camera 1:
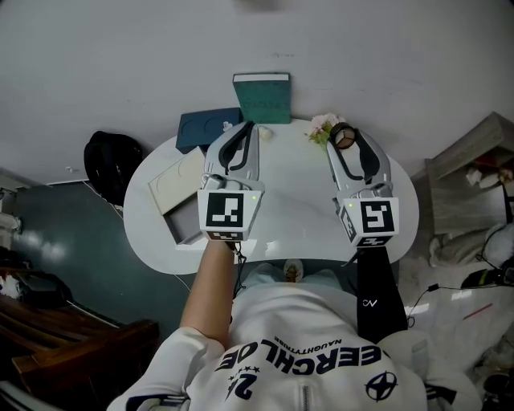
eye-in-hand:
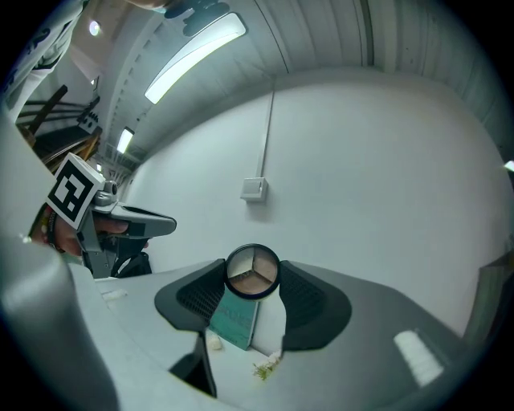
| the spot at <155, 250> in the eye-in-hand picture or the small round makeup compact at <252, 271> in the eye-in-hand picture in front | the small round makeup compact at <252, 271> in the eye-in-hand picture |
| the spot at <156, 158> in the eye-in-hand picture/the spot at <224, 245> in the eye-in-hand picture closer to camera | the spot at <224, 245> in the eye-in-hand picture |
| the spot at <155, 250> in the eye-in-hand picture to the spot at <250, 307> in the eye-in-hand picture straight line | 0.809 m |
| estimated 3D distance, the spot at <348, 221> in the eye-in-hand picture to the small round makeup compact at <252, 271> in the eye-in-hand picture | 0.346 m |
